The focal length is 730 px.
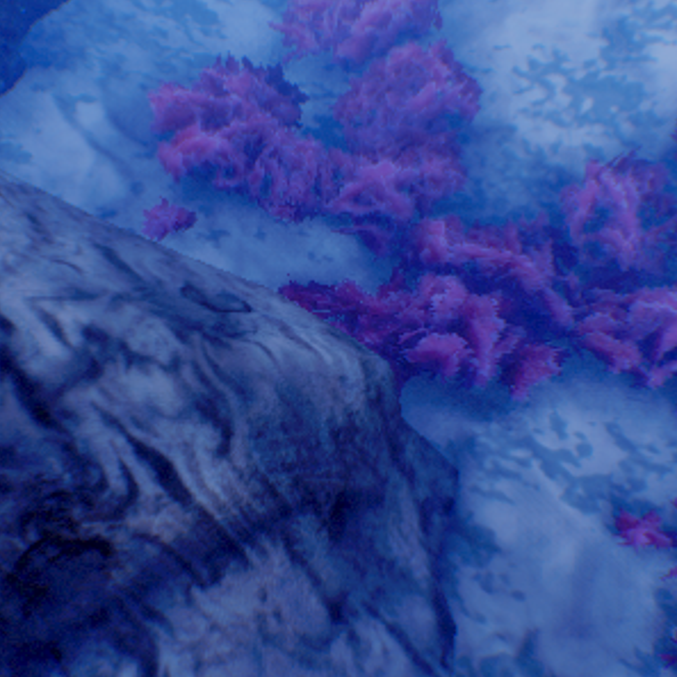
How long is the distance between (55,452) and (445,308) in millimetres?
4133

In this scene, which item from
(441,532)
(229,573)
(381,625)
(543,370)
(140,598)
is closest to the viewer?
(140,598)

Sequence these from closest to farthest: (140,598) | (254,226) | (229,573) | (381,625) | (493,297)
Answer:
(140,598), (229,573), (381,625), (493,297), (254,226)

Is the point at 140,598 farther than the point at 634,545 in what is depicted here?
No

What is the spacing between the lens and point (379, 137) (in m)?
7.77

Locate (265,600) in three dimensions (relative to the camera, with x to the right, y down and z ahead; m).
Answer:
(-0.38, 1.31, 3.63)

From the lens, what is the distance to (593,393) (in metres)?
6.52

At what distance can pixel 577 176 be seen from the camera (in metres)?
7.88

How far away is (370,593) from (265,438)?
1.55 m

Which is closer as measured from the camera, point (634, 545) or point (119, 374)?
point (119, 374)

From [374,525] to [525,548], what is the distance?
1.53 m

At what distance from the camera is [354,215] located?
7.26m

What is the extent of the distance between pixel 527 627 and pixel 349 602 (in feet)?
4.64

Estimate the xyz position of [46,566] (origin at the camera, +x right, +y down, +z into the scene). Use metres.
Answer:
(-1.17, 0.91, 2.83)

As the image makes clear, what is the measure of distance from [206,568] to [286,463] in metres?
0.62

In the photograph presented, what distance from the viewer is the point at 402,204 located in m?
7.17

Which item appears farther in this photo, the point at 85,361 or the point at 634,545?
the point at 634,545

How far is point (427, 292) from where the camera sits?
6382 mm

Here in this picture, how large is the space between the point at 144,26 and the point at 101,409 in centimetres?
746

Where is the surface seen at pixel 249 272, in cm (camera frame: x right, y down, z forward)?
(-82, -59, 655)

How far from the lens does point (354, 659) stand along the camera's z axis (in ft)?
13.5

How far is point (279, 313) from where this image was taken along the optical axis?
3973 millimetres

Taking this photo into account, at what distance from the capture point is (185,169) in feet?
23.8
